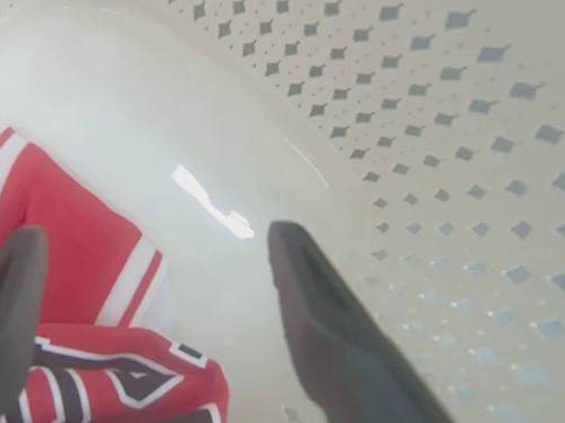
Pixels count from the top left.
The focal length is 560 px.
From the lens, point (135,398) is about 6 inches away.
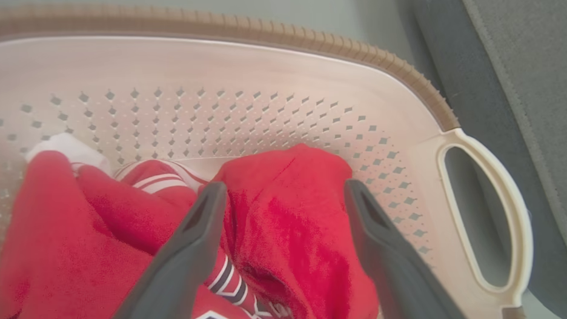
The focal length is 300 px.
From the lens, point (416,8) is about 15 inches away.
